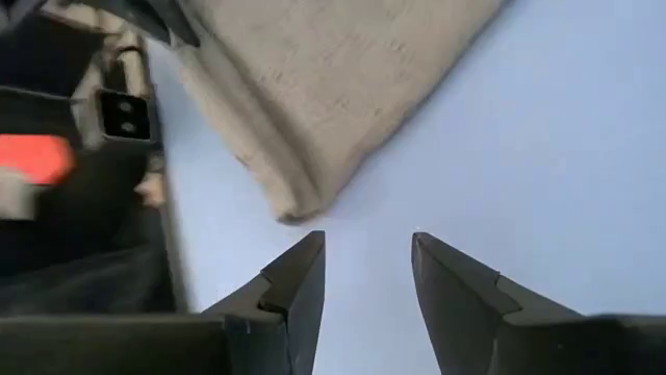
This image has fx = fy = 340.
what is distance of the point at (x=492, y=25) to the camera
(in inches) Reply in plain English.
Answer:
The point at (x=492, y=25) sits 7.5 inches from the camera.
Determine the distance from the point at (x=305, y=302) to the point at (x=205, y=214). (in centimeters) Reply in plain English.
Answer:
In the real scene, the point at (x=305, y=302) and the point at (x=205, y=214) are separated by 24.0 centimeters, point to point.
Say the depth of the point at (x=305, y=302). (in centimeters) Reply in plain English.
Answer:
The point at (x=305, y=302) is at a depth of 7.1 centimeters.
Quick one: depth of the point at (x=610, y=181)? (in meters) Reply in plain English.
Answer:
Along the camera's viewing axis, the point at (x=610, y=181) is 0.161 meters out.
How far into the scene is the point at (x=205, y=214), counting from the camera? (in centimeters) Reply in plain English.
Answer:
From the lens, the point at (x=205, y=214) is about 28.8 centimeters away.
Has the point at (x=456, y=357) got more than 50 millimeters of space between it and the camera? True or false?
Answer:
true
